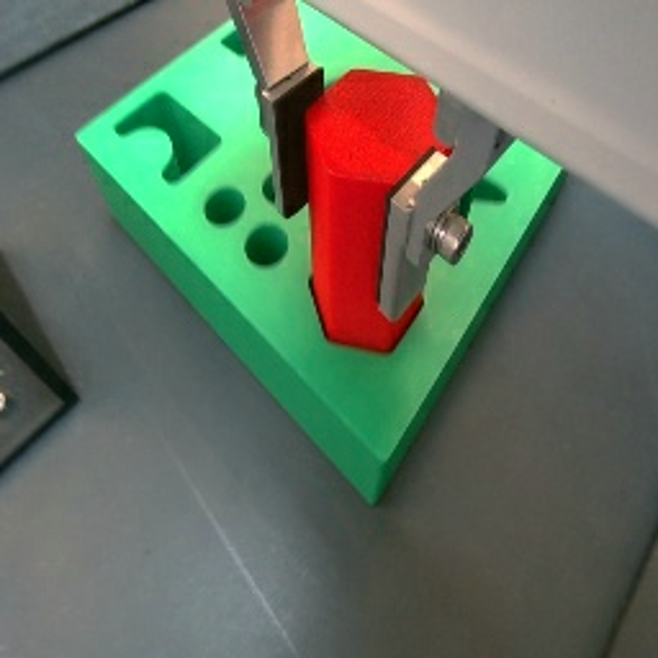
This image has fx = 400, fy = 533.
Distance from camera: which is greater, the peg or the point at x=119, y=381? Tell me briefly.
Farther: the point at x=119, y=381
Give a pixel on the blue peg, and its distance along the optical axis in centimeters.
I can't see the blue peg here.
I want to know how far the point at x=548, y=47 is from the camera. Give it in centimeters. Tell me briefly.
Approximately 6.1 cm.
